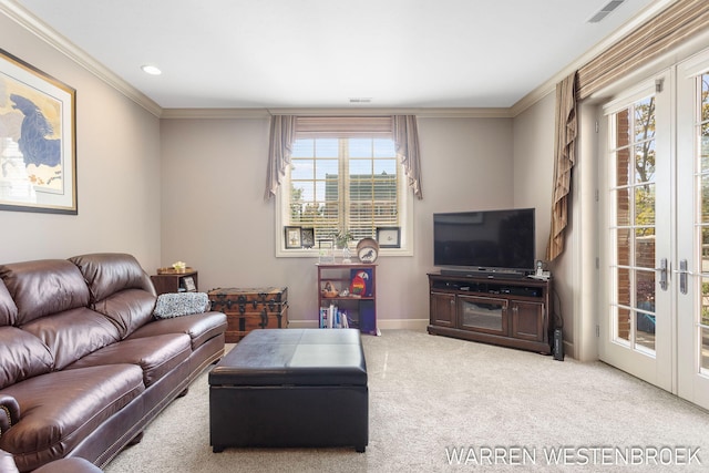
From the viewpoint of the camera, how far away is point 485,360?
11.1ft

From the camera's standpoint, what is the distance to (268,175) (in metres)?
4.44

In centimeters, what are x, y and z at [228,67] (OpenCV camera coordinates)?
(-117, -158, 328)

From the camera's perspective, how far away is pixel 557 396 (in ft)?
8.64

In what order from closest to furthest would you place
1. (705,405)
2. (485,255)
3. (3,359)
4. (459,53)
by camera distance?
(3,359) → (705,405) → (459,53) → (485,255)

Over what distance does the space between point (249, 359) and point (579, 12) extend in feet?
10.8

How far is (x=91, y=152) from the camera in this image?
10.6 ft

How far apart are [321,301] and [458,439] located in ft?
8.50

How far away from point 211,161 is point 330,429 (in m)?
3.66

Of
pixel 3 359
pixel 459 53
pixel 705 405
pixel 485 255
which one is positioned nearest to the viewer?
pixel 3 359

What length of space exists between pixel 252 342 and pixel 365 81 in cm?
275

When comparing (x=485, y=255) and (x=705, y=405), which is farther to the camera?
(x=485, y=255)

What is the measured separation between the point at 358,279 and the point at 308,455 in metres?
2.55

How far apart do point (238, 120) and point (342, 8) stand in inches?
97.3

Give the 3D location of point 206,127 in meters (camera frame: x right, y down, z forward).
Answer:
(-1.88, -1.38, 4.46)

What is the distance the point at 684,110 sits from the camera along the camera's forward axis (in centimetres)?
249

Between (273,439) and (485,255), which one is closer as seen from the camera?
(273,439)

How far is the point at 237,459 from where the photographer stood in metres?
1.91

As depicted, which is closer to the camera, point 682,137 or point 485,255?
point 682,137

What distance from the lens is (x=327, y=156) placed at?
15.2 feet

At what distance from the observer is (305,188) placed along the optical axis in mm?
4645

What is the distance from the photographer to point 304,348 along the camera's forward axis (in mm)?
2359

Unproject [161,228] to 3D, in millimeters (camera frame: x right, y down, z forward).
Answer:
(-2471, -99, 4484)
